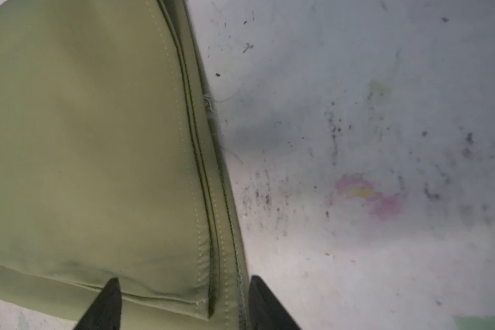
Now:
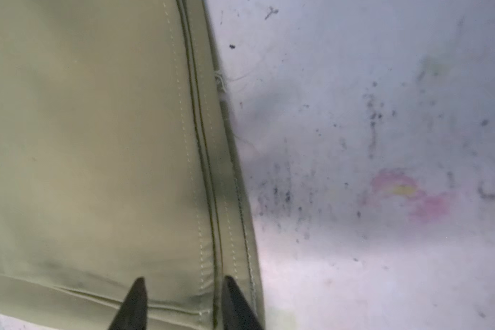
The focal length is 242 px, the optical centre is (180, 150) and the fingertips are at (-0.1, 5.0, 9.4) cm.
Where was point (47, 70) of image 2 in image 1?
[72, 96]
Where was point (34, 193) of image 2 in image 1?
[58, 199]
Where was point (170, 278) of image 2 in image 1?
[172, 272]
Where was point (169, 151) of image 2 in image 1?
[169, 161]
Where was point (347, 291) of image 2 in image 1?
[322, 283]
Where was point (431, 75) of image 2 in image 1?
[378, 95]
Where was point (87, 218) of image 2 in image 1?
[101, 219]
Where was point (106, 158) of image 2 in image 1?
[118, 168]
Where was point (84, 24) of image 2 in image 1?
[101, 59]
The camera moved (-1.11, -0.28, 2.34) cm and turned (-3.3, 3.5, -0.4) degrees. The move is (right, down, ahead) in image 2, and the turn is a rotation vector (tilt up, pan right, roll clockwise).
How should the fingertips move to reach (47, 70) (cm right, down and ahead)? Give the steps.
In image 1: (72, 96)
Lens distortion: small
With the camera's turn undone = (72, 96) rotated by (3.3, -3.5, 0.4) degrees = (52, 78)
Disparity in y = 78 − 70 = 8 px, too small to triangulate
Depth by eye ≈ 13.7 cm
Right of the camera ≈ -7.6 cm
Down from the camera ≈ -4.3 cm
From the fingertips = (right, down, depth) − fingertips = (-7.6, -4.3, 13.7) − (-0.1, 5.0, 9.4) = (-7.5, -9.3, 4.3) cm
Between the fingers? no
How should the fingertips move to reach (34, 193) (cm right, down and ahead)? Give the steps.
In image 1: (58, 199)
Lens distortion: small
With the camera's turn undone = (58, 199) rotated by (3.3, -3.5, 0.4) degrees = (40, 185)
Disparity in y = 185 − 193 = -8 px, too small to triangulate
Depth by eye ≈ 15.2 cm
Right of the camera ≈ -9.2 cm
Down from the camera ≈ 2.5 cm
From the fingertips = (right, down, depth) − fingertips = (-9.2, 2.5, 15.2) − (-0.1, 5.0, 9.4) = (-9.1, -2.5, 5.8) cm
Between the fingers? no
